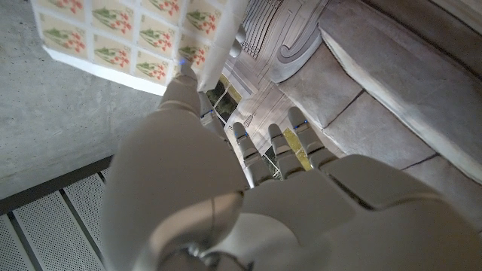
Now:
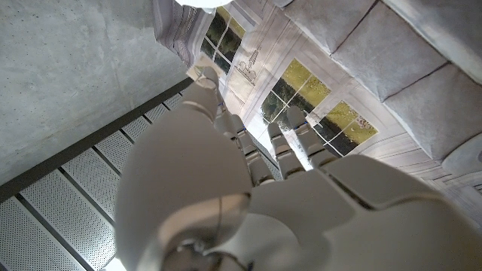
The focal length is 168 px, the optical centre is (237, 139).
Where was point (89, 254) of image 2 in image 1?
out of view
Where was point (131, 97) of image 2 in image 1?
[120, 140]
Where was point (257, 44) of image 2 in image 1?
[253, 110]
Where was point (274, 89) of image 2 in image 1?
[267, 153]
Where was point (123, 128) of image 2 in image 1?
[103, 171]
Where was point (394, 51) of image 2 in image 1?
[383, 135]
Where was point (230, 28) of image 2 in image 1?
[228, 93]
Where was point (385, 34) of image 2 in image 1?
[373, 119]
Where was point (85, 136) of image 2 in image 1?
[55, 177]
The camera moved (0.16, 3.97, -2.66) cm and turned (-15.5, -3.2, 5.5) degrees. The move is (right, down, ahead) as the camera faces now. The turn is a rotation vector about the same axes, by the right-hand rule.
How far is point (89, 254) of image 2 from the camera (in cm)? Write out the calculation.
Same point in image 1: out of view, so can't triangulate
Estimated depth ~ 90.5 cm
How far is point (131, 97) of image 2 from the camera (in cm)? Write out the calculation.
Same point in image 1: (120, 140)
Lens distortion: small
With the camera's turn undone = (120, 140) rotated by (15.5, 3.2, -5.5) degrees = (129, 105)
Disparity in y = 105 - 97 = 8 px, too small to triangulate
Estimated depth ~ 120.9 cm
